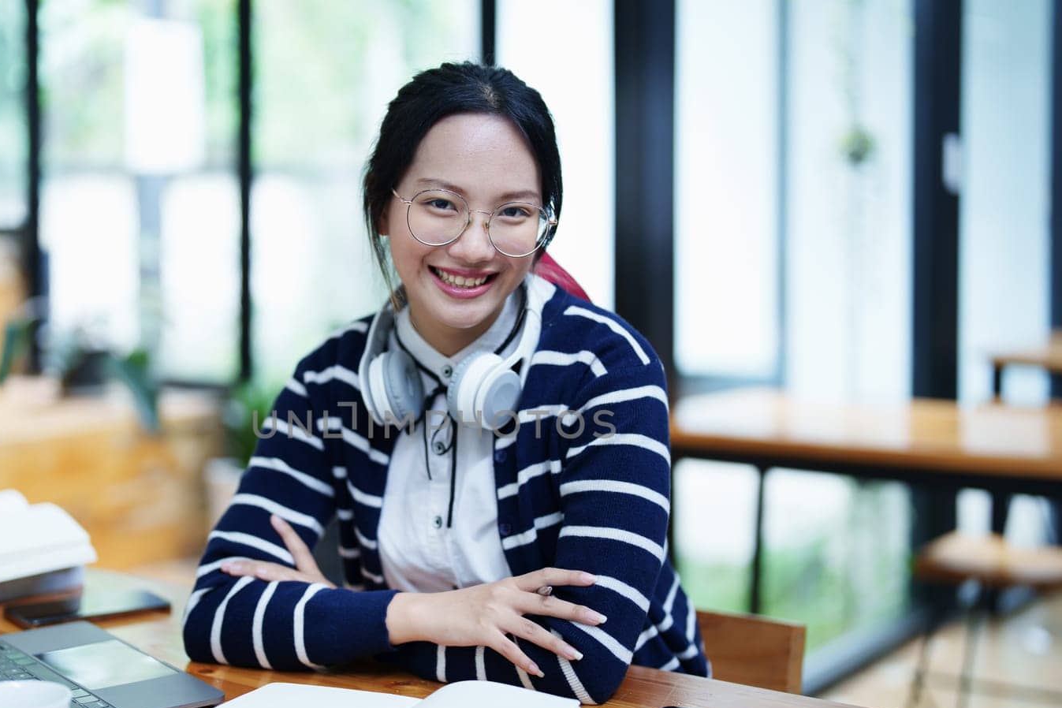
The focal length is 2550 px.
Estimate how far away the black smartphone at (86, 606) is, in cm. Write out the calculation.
Edge pixels: (4, 615), (164, 598)
Actual size parallel to the image plane ≈ 15.9 cm
Size in pixels = √((164 - 4)² + (615 - 598)²) = 161 px
Distance = focal length · actual size / size in pixels = 2550 · 15.9 / 161 = 251.8 cm
